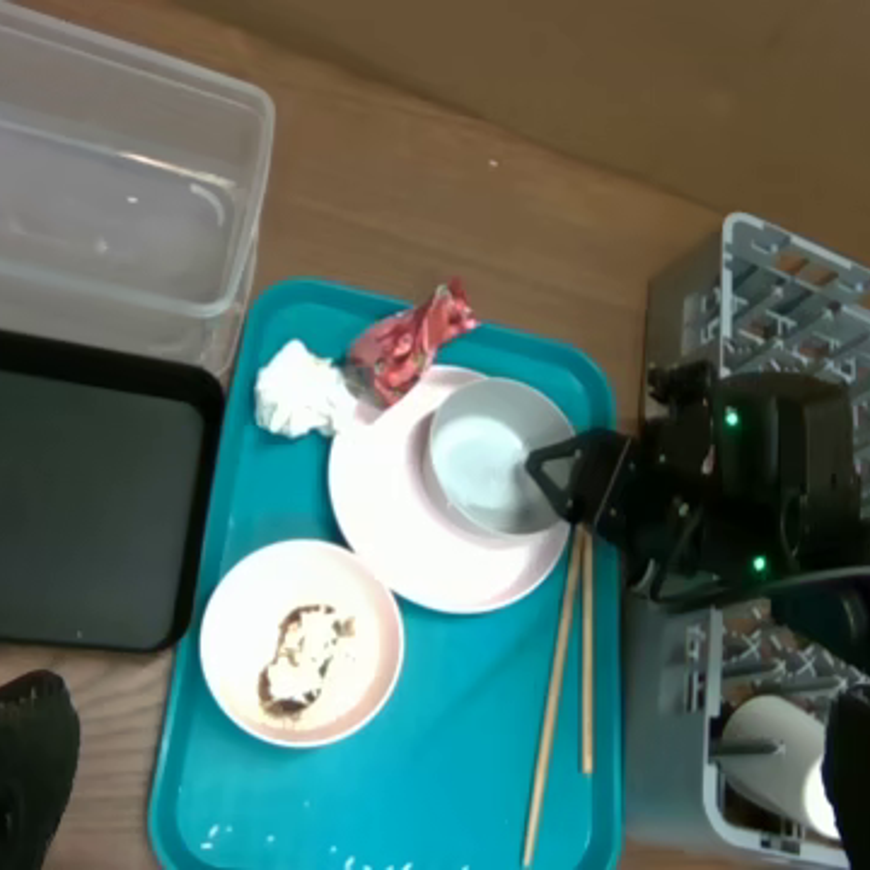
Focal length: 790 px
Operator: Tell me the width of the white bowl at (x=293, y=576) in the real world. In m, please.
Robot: 0.122 m.
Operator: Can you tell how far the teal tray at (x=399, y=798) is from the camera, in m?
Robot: 0.493 m.
